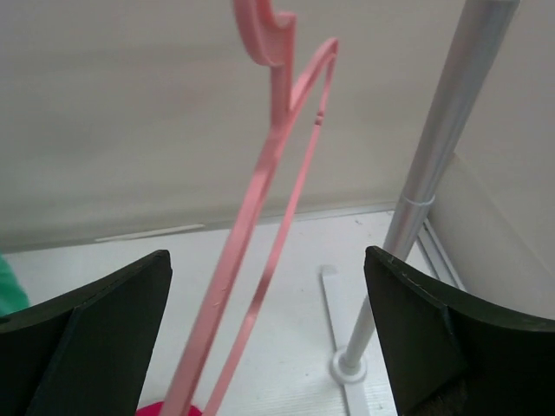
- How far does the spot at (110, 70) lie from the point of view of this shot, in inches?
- 19.8in
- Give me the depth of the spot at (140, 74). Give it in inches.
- 20.2in
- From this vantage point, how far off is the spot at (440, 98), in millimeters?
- 174mm
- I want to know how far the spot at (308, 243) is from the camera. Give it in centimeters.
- 74.2cm
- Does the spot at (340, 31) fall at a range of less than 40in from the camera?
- Yes
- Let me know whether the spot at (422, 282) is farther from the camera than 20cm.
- No
